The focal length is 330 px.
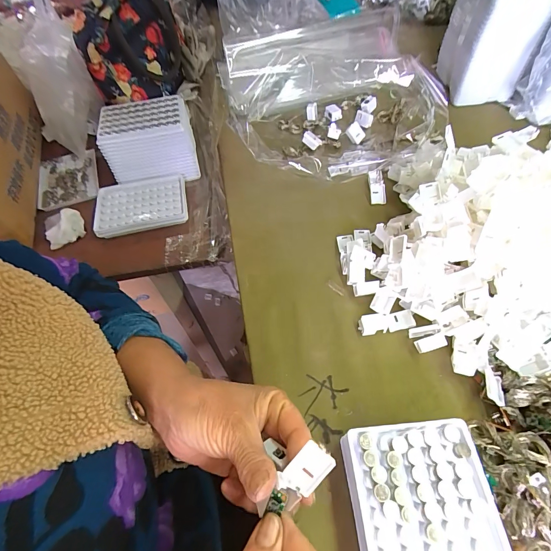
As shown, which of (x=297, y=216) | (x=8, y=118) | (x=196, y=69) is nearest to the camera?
(x=297, y=216)

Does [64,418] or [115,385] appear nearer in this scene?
[64,418]

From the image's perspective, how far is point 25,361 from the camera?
217 mm

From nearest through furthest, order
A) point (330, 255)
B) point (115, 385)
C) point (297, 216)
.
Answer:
point (115, 385) → point (330, 255) → point (297, 216)

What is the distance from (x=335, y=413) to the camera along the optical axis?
290mm

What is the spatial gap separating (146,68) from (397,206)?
1.601 ft

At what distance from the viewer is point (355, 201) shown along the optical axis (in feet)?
1.378

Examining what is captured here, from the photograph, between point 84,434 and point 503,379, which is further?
point 503,379

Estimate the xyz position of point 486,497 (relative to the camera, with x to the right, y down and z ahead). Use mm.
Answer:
(150, 157, 221)

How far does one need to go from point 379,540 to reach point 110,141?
1.815 ft

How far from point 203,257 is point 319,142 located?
0.243m

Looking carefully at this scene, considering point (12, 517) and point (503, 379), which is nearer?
point (12, 517)

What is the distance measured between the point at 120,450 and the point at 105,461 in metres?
0.014

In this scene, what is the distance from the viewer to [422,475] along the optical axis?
0.230 metres

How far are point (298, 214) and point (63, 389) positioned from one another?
30.9 cm

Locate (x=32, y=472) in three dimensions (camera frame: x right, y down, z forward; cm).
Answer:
(-14.1, 11.5, 19.1)

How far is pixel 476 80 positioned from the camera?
517 mm

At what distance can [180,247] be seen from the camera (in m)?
0.468

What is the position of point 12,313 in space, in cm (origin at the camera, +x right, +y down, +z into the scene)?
(-16.9, 2.5, 21.6)

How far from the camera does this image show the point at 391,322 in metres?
0.329

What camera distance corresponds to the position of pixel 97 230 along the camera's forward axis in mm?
476

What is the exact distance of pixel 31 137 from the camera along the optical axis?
1.898 ft

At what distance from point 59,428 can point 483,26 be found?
677mm
